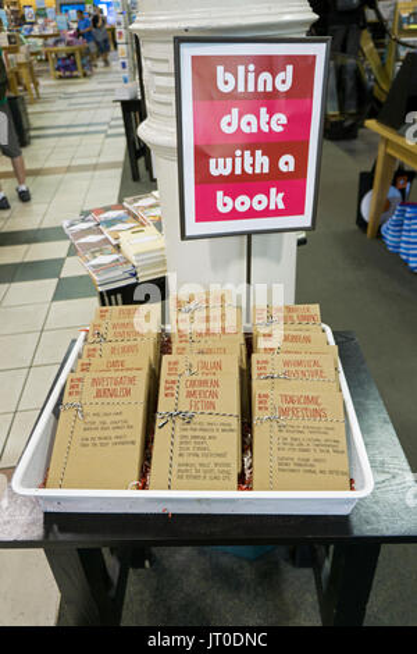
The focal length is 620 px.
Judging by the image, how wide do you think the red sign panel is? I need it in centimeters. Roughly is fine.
23 centimetres
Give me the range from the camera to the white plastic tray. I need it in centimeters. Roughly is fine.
83 centimetres
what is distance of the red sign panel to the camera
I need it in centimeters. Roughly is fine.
99 centimetres
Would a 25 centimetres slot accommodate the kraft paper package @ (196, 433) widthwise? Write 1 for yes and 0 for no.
1
